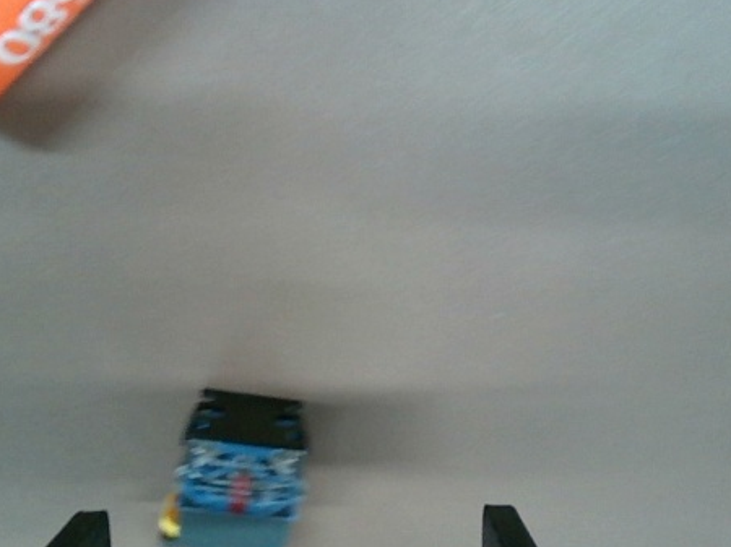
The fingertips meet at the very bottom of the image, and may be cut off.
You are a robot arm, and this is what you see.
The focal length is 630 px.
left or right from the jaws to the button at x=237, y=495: left
